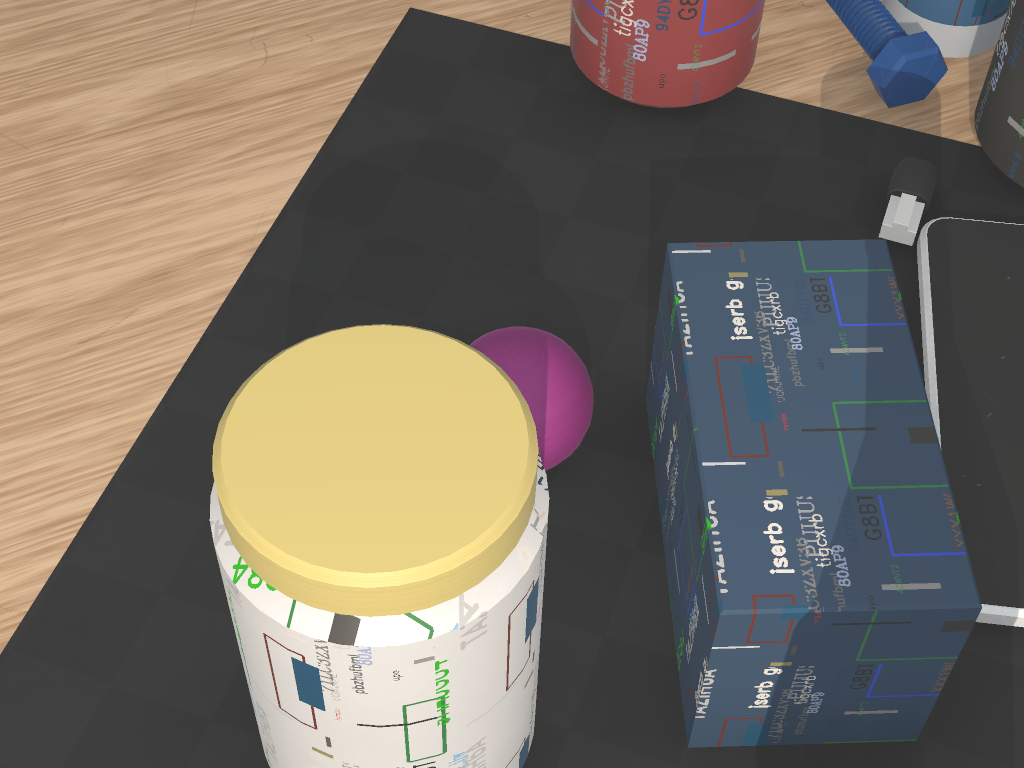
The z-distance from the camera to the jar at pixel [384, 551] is 30 cm.
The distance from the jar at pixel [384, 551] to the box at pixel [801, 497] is 12 cm.
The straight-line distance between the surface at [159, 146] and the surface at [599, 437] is 20 cm.
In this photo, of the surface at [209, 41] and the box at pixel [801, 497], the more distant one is the surface at [209, 41].
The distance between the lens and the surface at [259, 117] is 57 cm.
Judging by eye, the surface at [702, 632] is 39 cm from the camera.
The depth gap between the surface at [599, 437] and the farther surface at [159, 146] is 8 cm.
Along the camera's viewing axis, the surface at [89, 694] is 42 cm out.
